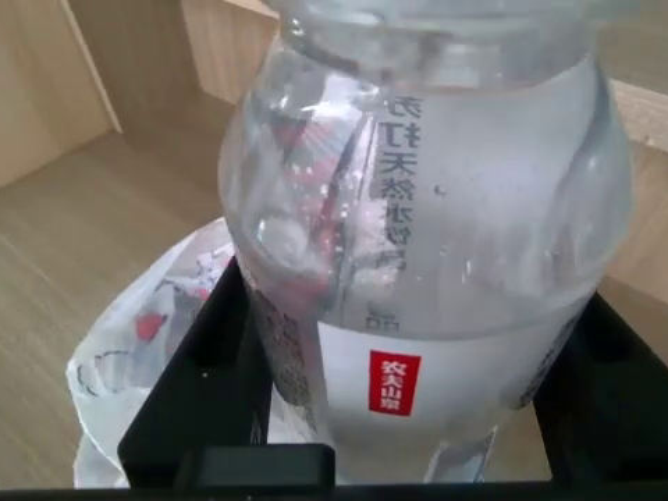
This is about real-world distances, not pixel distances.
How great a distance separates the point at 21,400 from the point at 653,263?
59.4 centimetres

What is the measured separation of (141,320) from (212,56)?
41.8 centimetres

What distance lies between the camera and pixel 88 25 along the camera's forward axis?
54.6 centimetres

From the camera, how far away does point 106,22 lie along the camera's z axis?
56.2 cm

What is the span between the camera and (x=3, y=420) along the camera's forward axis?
1.246 feet

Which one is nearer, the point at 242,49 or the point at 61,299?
the point at 61,299

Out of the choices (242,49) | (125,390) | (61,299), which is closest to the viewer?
(125,390)

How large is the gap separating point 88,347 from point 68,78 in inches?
14.89

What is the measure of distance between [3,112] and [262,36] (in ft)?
1.01

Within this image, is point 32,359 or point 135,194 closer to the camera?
point 32,359

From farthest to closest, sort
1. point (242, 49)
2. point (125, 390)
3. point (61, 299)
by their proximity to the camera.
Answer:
point (242, 49), point (61, 299), point (125, 390)

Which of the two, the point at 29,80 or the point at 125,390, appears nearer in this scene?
the point at 125,390

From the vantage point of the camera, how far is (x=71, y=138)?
1.978ft

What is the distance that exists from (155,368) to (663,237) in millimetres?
470

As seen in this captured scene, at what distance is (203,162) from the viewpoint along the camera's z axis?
61.1 cm

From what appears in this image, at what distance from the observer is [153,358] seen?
38.3cm

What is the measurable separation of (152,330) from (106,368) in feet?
0.15

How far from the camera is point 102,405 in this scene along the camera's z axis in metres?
0.32

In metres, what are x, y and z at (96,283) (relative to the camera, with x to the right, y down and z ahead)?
(-0.243, 0.033, 0.471)

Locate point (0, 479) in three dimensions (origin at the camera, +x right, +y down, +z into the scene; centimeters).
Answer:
(-25.4, 17.5, 35.2)

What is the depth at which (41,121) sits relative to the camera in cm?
56.4

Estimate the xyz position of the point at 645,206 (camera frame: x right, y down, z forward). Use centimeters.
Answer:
(28.5, -4.0, 40.4)

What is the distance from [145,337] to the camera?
38.2 cm
